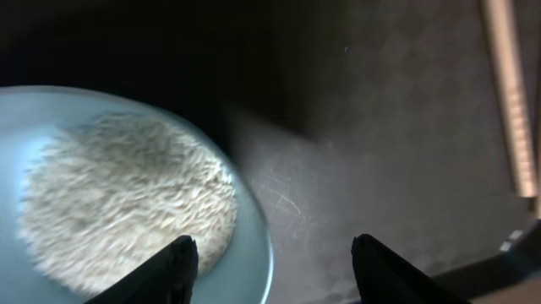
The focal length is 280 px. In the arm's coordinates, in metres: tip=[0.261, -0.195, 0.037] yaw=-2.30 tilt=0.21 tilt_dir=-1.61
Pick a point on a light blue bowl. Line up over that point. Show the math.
Light blue bowl: at (40, 109)
Going straight down, the gripper lands at: (255, 189)
Error right in the image ~ -0.081 m
Error up in the image ~ 0.044 m
Image right, in the arm's axes = (cos(yaw), sin(yaw)) = (cos(-2.30), sin(-2.30)) = (-0.666, -0.746)
Image up, in the arm's axes = (-sin(yaw), cos(yaw)) = (0.746, -0.666)
Move = error right * image right + error up * image up = -0.081 * (-0.666, -0.746) + 0.044 * (0.746, -0.666) = (0.087, 0.031) m
New position = tip + move = (0.261, -0.195) + (0.087, 0.031) = (0.348, -0.164) m
Length of the move = sqrt(0.087**2 + 0.031**2) = 0.092 m
Lined up before moving (within 0.02 m)? 0.092 >= 0.02, so no
